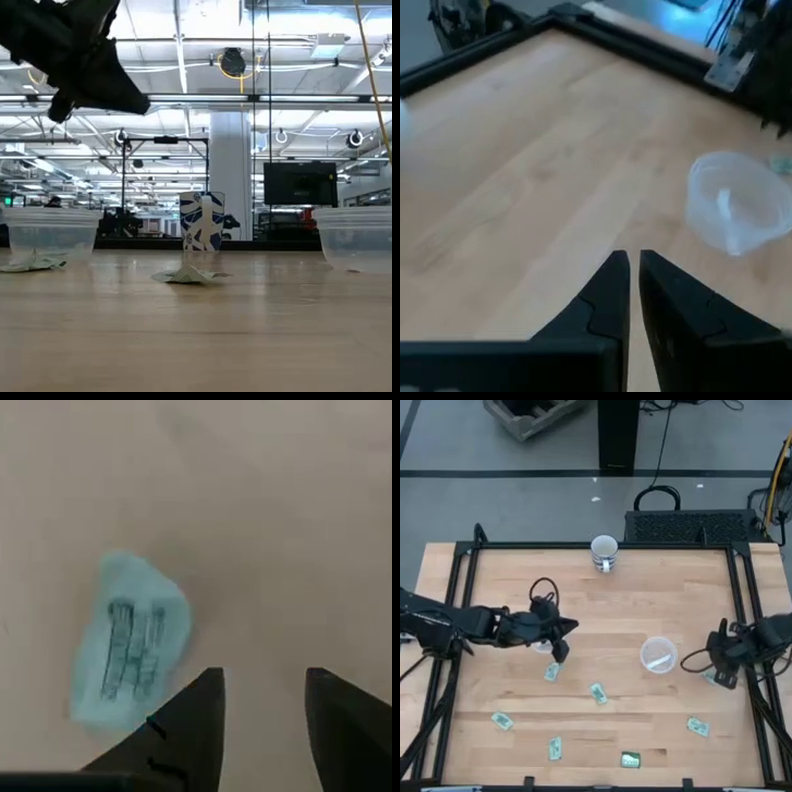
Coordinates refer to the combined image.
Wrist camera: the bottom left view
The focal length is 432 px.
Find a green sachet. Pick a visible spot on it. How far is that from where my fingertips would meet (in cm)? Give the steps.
Where the fingertips would meet: at (263, 684), depth ≈ 10.9 cm
Green sachet: at (130, 641), depth ≈ 13.9 cm
Forward = object depth - fingertip depth = 13.9 - 10.9 = 3.0 cm
Right of the fingertips ≈ -4.0 cm
Down from the fingertips ≈ -0.9 cm
Straight-line distance = sqrt(forward^2 + right^2 + down^2) = sqrt(3.0^2 + (-4.0)^2 + (-0.9)^2) = 5.1 cm
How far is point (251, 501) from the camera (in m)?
0.131
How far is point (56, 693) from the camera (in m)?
0.147
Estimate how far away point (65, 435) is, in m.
0.130
